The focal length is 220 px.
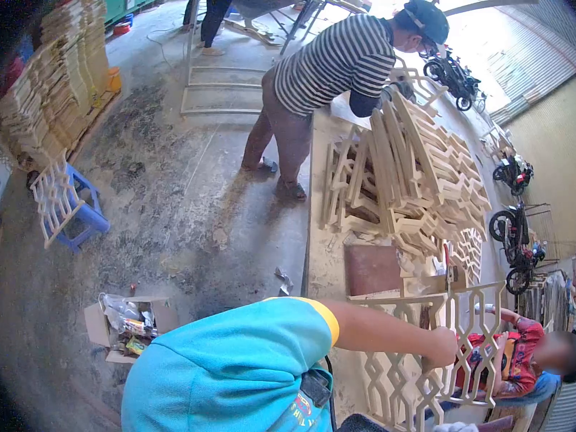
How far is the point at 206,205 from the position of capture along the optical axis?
4.563 ft

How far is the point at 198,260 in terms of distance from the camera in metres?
1.25

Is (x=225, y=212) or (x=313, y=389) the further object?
(x=225, y=212)

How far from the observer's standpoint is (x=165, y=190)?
1.32 metres

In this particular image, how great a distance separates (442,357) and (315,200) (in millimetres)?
549

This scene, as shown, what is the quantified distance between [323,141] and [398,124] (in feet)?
1.02

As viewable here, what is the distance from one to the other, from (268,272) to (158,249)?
71.9cm

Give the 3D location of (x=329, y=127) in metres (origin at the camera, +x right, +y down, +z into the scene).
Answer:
(0.160, -0.353, 0.818)

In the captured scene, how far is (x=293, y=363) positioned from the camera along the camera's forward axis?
0.17 metres

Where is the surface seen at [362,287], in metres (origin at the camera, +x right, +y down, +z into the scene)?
(0.217, 0.208, 0.594)

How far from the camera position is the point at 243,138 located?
1.67m

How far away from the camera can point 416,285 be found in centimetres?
66.9

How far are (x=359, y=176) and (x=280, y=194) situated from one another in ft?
3.25

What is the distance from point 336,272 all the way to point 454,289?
46.1 cm

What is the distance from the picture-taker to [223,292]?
1213 mm

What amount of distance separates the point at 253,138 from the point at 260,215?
20.48 inches

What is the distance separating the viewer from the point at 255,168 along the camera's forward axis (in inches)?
60.51

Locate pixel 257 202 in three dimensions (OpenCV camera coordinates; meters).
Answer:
(-0.210, -0.095, 1.512)

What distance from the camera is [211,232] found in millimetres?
1335
